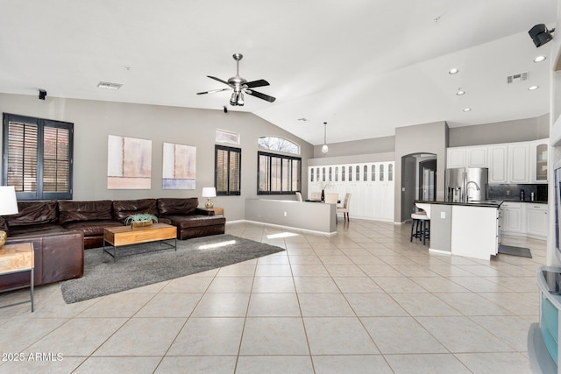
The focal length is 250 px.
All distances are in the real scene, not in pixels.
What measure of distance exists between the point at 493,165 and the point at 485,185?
593mm

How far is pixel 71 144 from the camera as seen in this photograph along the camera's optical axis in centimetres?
520

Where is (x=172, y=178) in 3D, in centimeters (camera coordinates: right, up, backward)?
(-280, 23, -657)

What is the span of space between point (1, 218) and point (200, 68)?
3817mm

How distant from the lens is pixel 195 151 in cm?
699

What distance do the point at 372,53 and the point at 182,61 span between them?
312cm

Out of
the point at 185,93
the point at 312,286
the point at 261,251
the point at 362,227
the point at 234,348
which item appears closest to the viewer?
the point at 234,348

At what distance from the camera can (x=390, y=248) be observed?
191 inches

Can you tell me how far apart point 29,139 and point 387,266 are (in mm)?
6682

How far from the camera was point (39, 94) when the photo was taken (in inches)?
188

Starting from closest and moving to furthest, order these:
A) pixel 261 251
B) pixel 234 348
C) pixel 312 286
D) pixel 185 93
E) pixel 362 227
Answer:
pixel 234 348
pixel 312 286
pixel 261 251
pixel 185 93
pixel 362 227

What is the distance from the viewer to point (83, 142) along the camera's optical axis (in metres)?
5.35

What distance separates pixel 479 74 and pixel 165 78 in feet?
19.7

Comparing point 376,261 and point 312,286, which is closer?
point 312,286

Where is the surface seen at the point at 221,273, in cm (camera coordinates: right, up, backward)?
(-79, -115, -338)

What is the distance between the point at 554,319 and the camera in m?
1.60

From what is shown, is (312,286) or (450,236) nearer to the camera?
(312,286)

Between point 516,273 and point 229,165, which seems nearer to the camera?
point 516,273

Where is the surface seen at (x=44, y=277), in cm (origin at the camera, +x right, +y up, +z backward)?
(-264, -101, -284)

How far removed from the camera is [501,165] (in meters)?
6.37

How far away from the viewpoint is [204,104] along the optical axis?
6.62 m

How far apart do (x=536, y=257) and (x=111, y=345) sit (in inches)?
240

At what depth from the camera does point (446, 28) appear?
12.2 ft
